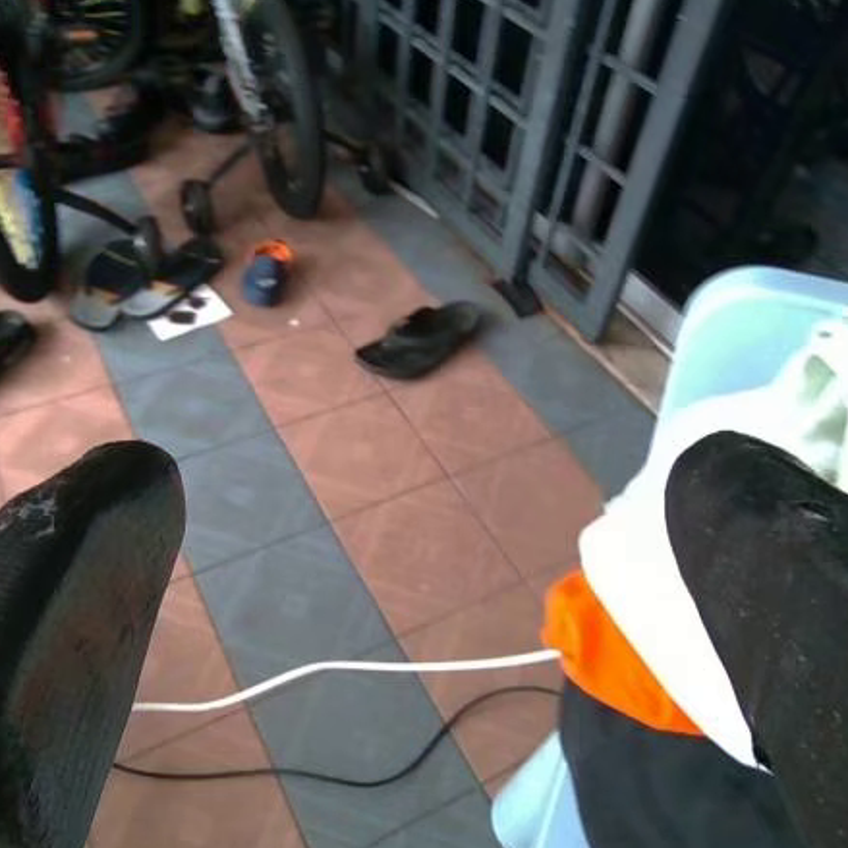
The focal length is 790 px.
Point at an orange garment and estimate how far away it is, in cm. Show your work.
Location: (603, 665)
Edges: (551, 592), (651, 726)
Apparent size = √((651 − 551)² + (726 − 592)²) = 167 px
True size ≈ 6.2 cm
Distance = focal length × true size / apparent size = 790 × 6.2 / 167 = 29.3 cm
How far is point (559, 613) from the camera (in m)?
0.300
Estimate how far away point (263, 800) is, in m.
0.847
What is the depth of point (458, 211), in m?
1.400
